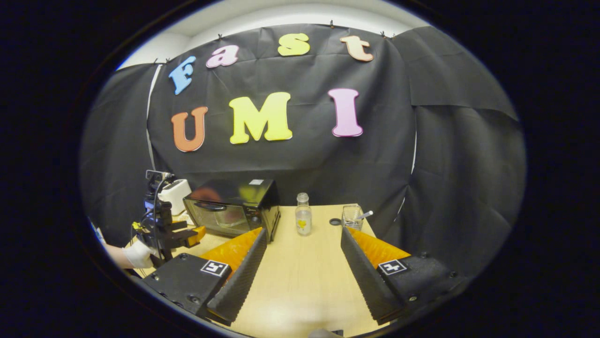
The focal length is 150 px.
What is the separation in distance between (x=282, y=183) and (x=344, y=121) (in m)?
0.514

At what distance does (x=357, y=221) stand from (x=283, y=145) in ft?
1.791

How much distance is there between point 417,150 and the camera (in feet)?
2.186

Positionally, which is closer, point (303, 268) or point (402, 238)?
point (303, 268)

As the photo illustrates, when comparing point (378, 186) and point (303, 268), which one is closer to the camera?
point (303, 268)

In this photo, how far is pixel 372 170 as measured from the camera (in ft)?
2.570

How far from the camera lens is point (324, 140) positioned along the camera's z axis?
2.479ft

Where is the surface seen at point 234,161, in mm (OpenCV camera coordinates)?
(-383, -75, 798)

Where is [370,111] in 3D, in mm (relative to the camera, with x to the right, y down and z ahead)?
(378, -377, 691)

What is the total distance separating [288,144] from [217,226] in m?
0.558

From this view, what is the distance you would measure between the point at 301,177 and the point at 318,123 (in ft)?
1.126

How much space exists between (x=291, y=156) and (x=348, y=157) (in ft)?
1.007

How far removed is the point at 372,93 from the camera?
0.650 metres

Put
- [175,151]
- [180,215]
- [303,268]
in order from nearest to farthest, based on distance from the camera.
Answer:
[303,268] → [180,215] → [175,151]

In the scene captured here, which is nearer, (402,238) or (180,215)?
(180,215)

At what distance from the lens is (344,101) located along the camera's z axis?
684 mm

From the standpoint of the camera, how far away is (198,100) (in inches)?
25.26

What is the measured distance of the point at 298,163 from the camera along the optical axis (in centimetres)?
79.9

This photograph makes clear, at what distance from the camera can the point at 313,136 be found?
2.471ft

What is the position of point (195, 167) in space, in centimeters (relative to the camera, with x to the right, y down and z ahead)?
(-67.1, -3.9, 78.6)

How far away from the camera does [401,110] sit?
0.647m

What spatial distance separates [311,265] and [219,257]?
1.364 ft

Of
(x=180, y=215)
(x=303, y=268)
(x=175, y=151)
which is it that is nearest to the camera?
(x=303, y=268)
